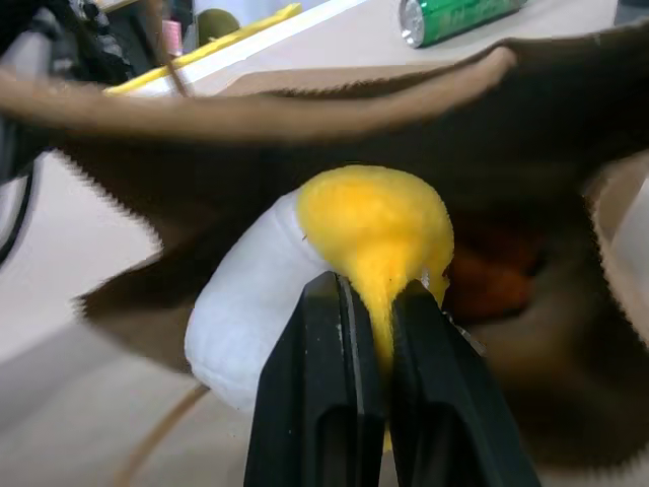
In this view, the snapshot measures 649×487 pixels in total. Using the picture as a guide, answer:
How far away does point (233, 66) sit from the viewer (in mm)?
602

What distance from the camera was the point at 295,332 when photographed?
0.069 metres

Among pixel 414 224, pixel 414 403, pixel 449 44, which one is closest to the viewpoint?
pixel 414 403

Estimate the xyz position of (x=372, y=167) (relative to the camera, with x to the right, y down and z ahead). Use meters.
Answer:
(0.013, -0.019, 0.101)

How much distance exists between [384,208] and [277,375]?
0.136ft

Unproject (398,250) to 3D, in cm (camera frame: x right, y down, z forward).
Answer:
(1.6, 0.1, 8.2)

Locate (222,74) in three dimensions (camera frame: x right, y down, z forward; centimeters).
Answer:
(-14.3, -24.9, 58.6)

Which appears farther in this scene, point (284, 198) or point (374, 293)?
point (284, 198)

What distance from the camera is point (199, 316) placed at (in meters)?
0.118

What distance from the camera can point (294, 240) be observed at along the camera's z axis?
103mm

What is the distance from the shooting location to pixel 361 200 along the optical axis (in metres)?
0.087

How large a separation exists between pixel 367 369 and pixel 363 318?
10 mm

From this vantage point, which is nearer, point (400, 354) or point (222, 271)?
point (400, 354)

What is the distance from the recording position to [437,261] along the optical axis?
0.319 feet

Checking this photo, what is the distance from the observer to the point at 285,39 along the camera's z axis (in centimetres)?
64.1

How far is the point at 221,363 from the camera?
0.107 meters

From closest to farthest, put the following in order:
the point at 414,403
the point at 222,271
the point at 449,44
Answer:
1. the point at 414,403
2. the point at 222,271
3. the point at 449,44

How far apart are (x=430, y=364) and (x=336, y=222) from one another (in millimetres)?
38

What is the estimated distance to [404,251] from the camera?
0.273 feet

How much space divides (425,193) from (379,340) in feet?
0.142

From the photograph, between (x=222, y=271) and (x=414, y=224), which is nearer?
(x=414, y=224)

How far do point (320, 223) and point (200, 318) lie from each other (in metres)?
0.050

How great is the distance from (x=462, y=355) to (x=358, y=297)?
21 millimetres
